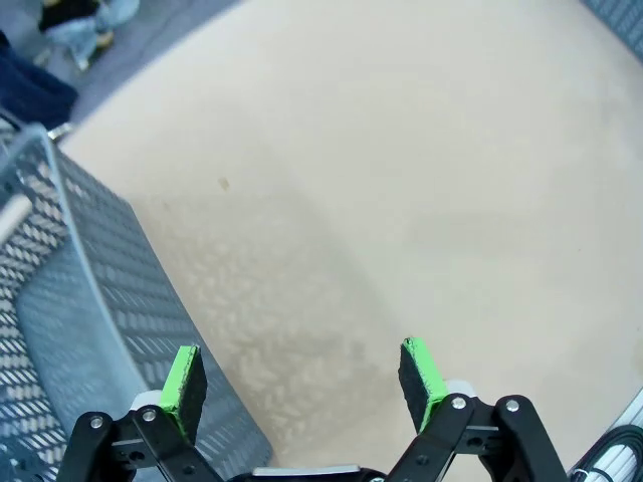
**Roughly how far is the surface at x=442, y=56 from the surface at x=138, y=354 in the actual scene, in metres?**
0.365

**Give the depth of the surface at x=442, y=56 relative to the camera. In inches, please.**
12.7

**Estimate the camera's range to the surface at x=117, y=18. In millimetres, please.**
1525

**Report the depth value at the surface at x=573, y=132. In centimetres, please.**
29.3

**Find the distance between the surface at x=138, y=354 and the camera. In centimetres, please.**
17.5

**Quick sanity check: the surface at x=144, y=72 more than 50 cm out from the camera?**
No.

